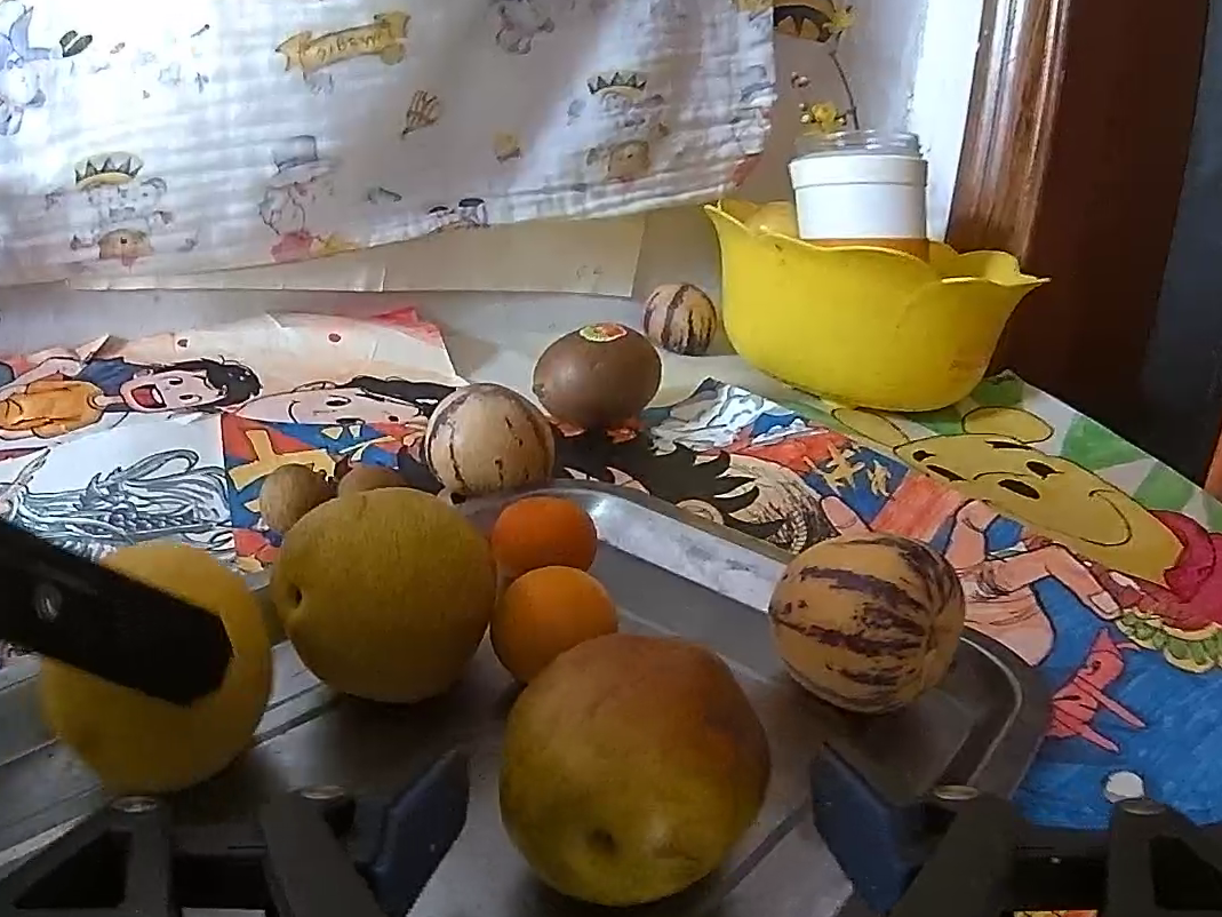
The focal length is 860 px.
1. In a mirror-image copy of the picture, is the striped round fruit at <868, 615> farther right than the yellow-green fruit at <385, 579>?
no
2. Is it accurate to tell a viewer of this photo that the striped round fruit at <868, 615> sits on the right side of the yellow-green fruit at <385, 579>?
yes
